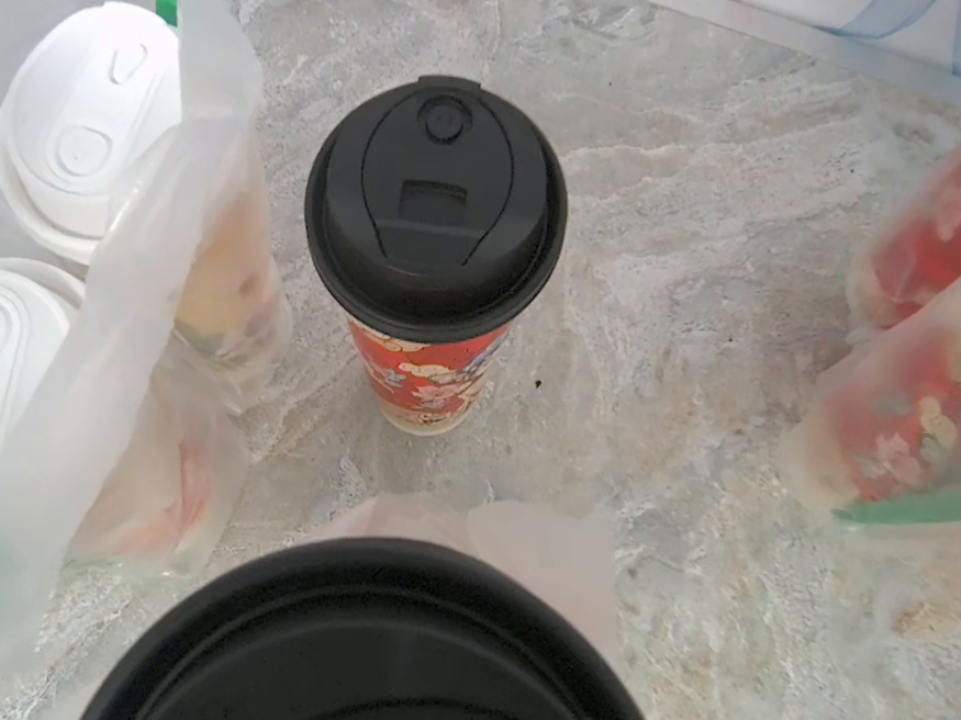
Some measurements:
To get to the white-lidded cup at pixel (90, 108), must the black lid at pixel (434, 186) move right or left in the picture?
Answer: left
Quick check: is the black lid at pixel (434, 186) more than 50 mm wide?
Answer: yes
